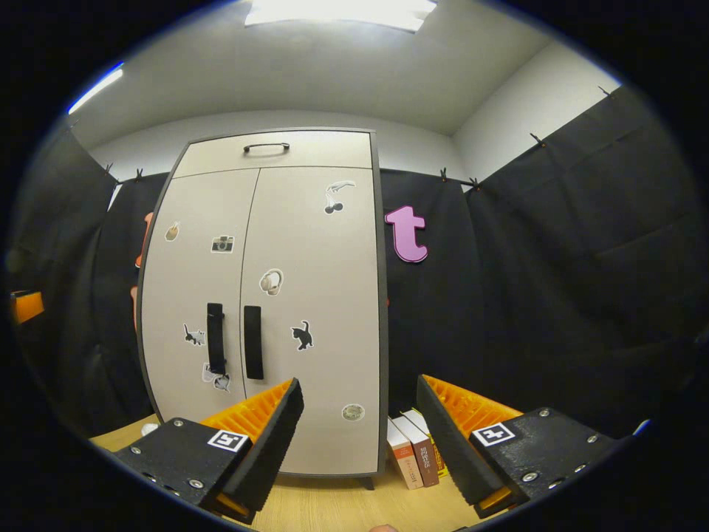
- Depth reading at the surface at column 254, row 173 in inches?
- around 19.2 inches
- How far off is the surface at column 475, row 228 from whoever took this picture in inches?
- around 46.3 inches
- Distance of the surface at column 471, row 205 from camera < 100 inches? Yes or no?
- yes
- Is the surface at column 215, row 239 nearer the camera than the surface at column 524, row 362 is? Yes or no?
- yes
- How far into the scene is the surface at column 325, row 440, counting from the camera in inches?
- around 13.4 inches
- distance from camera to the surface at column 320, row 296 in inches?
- around 16.7 inches
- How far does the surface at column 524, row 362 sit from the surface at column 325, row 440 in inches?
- around 33.7 inches
